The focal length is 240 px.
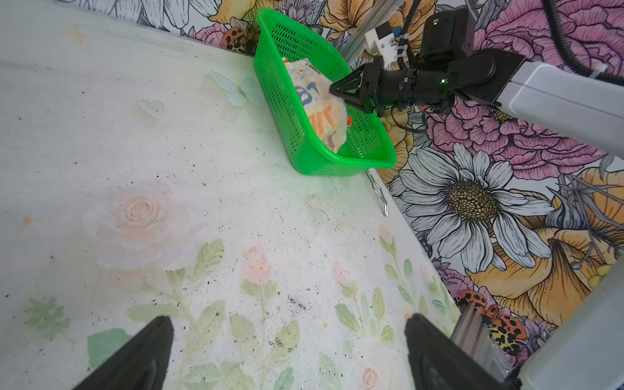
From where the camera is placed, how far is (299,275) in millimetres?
358

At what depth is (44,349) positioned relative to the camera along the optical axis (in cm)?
17.2

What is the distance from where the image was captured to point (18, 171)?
8.12 inches

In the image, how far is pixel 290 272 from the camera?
35.0 centimetres

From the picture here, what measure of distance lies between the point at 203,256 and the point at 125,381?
23.1 cm

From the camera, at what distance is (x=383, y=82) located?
43.5 cm

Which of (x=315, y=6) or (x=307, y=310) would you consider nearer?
(x=307, y=310)

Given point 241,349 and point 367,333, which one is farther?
point 367,333

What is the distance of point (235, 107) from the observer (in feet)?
1.444

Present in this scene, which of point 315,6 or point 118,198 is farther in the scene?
point 315,6

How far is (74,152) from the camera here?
0.795ft

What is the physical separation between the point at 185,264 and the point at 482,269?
0.675 metres

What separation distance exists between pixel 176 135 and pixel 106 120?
0.081m

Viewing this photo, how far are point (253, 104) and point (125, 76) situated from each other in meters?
0.215

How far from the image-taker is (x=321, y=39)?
0.622 metres

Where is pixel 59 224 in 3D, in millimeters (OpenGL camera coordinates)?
(-240, -26, -209)

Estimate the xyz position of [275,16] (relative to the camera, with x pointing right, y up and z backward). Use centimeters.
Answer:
(-8.1, 36.0, -51.5)

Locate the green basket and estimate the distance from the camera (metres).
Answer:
(327, 164), 0.424 metres
